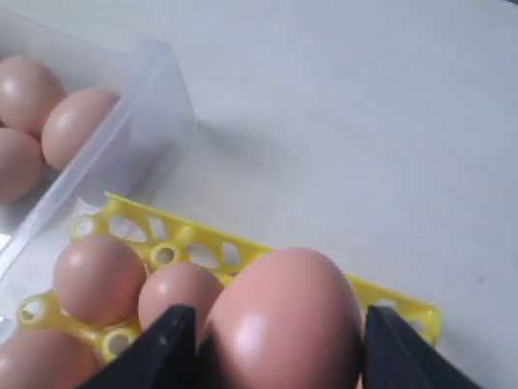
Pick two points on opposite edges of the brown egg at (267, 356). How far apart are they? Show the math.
True size: about 3.9 cm
Endpoints: (197, 356), (362, 356)
Apparent size = 362 - 197 = 165 px
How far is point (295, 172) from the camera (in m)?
0.326
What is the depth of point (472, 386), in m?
0.083
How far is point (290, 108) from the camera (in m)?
0.348
